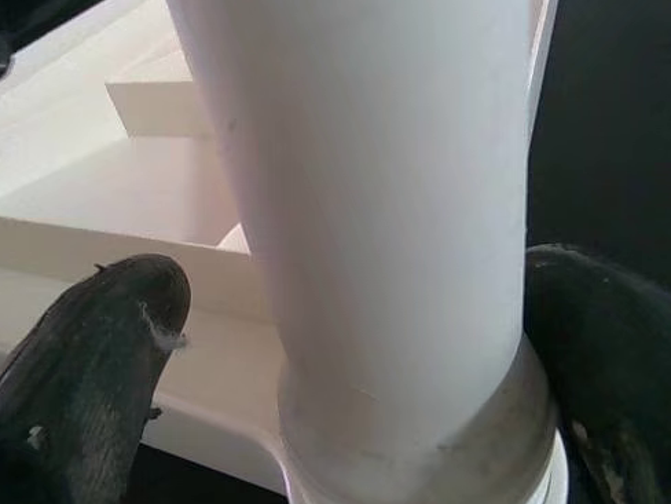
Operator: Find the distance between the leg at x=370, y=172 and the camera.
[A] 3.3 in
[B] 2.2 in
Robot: [B]
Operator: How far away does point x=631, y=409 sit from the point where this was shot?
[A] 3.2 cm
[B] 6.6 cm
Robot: [B]
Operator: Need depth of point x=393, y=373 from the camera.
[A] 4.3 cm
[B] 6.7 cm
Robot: [B]
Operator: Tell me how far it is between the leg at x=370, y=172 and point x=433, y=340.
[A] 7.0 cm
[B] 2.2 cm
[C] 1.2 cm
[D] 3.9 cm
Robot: [B]
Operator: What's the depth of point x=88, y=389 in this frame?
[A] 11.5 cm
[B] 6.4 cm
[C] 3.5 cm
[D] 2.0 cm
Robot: [B]
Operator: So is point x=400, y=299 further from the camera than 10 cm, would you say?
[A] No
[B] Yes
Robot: [A]
